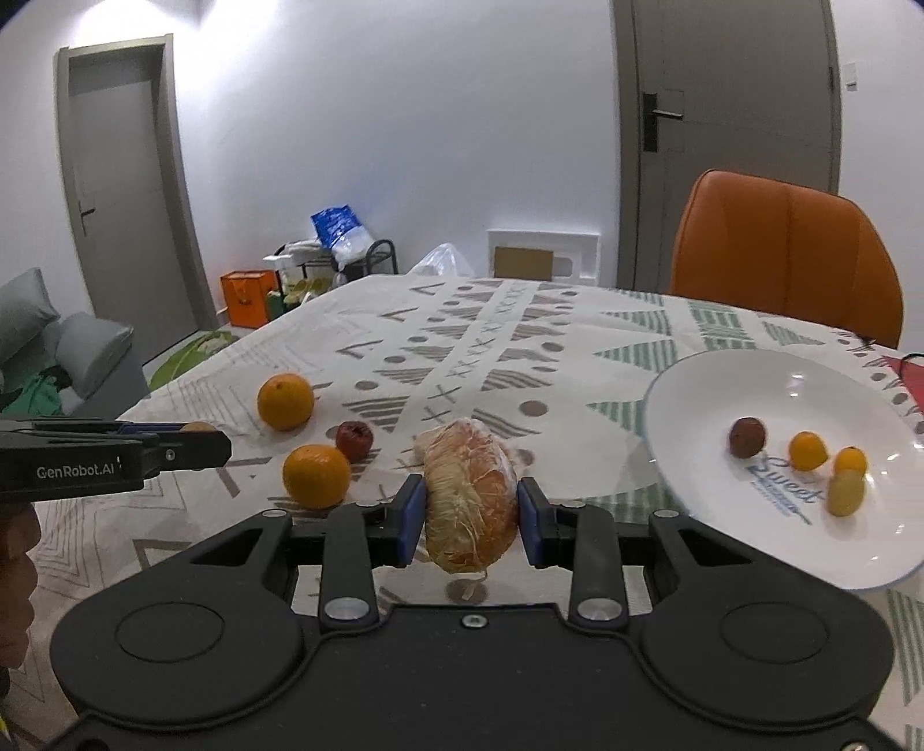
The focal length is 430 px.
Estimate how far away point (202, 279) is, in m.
2.30
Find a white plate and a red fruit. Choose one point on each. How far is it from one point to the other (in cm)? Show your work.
White plate: pixel (721, 380), depth ≈ 25.9 cm
Red fruit: pixel (354, 440), depth ≈ 25.3 cm
Gap across the image ≈ 24.3 cm
Depth gap = 25.9 - 25.3 = 0.6 cm
Total distance = √(gap across the image² + depth gap²) = √(24.3² + 0.6²) = 24.3 cm
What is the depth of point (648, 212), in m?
1.44
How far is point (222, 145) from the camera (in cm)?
196.1
